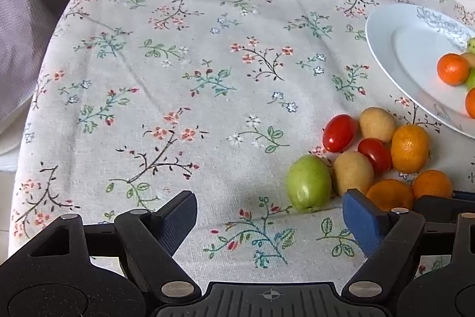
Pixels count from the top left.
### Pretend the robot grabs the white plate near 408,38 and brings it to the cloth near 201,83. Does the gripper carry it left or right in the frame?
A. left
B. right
A

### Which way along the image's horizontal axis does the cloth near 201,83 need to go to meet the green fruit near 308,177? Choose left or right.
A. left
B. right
B

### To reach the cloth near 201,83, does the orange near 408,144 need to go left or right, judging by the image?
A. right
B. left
B

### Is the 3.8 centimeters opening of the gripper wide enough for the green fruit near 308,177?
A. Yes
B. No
A

